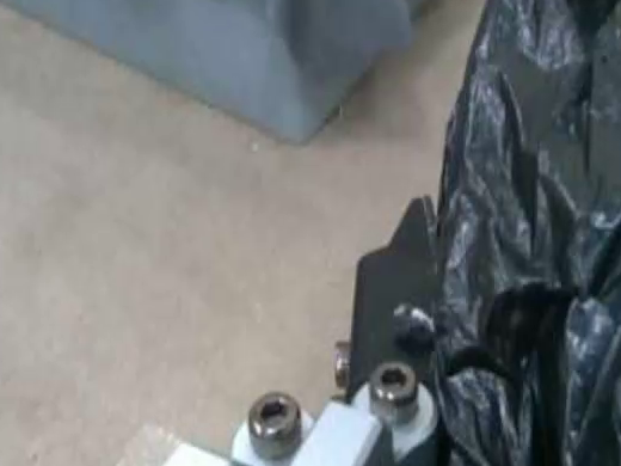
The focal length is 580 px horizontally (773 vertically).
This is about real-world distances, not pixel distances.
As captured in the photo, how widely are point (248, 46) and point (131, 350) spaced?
0.306 metres

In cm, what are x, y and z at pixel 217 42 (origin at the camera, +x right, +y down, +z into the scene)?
(-11.4, -18.0, 77.2)

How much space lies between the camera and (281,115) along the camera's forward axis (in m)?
0.776

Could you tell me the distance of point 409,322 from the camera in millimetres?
117

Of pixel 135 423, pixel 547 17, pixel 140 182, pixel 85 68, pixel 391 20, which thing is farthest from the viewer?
pixel 85 68

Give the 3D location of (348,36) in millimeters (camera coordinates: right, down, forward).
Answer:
(45, -164, 667)

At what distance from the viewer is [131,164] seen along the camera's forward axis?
79.2cm

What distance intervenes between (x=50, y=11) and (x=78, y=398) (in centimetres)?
55.0

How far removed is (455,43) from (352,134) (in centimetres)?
23.9

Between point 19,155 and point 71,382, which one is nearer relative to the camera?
point 71,382

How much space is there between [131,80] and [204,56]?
15.3 cm

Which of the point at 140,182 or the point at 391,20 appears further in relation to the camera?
the point at 140,182

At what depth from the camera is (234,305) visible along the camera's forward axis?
65.1cm

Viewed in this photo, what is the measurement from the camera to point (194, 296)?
2.169 ft

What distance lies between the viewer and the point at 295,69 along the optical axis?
71.9 cm

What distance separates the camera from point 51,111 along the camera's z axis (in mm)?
864

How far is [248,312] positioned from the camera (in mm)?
643
